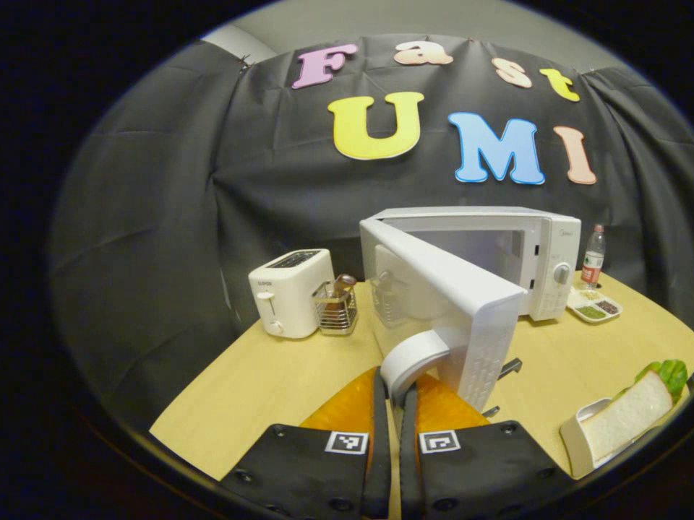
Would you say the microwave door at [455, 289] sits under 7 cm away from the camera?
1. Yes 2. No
2
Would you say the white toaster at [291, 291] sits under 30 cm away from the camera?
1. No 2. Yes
1
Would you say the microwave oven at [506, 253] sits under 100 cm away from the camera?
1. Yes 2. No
1
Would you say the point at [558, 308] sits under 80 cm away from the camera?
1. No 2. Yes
2
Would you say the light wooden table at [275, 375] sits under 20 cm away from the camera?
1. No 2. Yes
1
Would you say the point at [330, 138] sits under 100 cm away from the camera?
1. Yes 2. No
1
